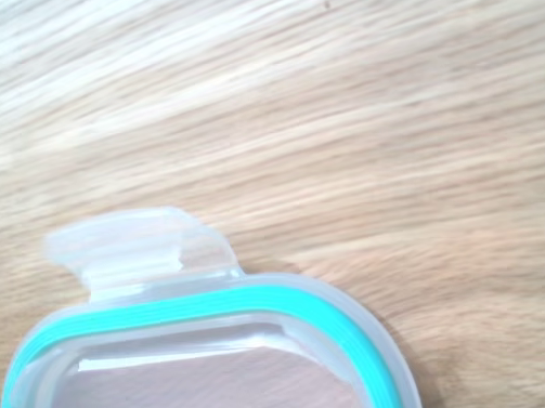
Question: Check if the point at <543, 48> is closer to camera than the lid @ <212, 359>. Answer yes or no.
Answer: yes

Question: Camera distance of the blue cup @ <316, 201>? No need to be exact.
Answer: not in this picture

